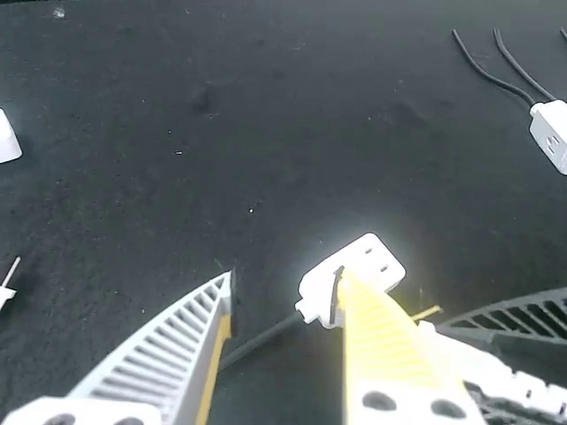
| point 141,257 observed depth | 21.6 centimeters |
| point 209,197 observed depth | 24.1 centimeters |
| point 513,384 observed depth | 10.5 centimeters |
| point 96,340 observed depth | 19.1 centimeters |
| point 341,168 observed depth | 26.3 centimeters |
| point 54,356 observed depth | 18.5 centimeters |
